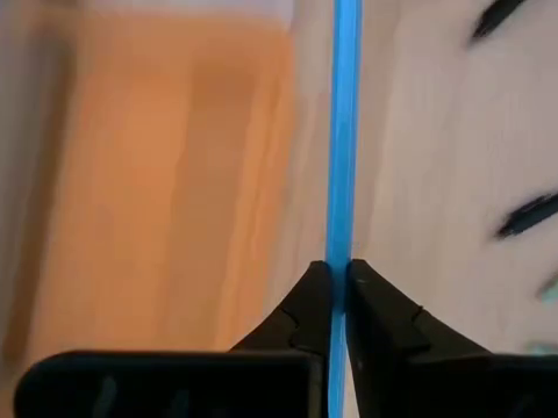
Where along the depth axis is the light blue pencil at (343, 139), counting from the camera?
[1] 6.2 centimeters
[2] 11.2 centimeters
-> 2
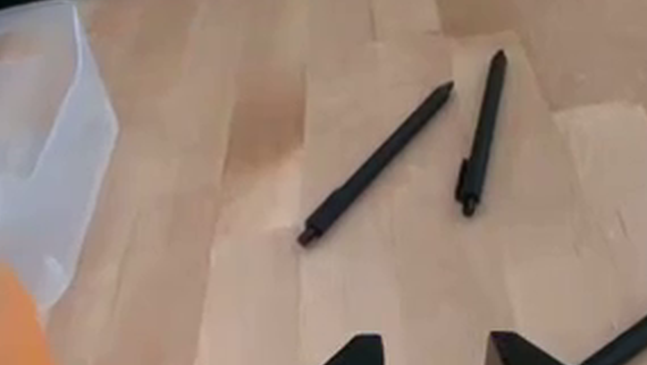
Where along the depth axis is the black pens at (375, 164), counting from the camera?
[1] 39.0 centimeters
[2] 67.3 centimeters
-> 1
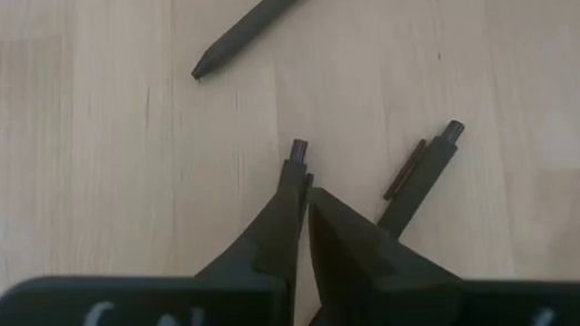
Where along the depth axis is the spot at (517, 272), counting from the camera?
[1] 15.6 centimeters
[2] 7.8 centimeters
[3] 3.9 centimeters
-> 1
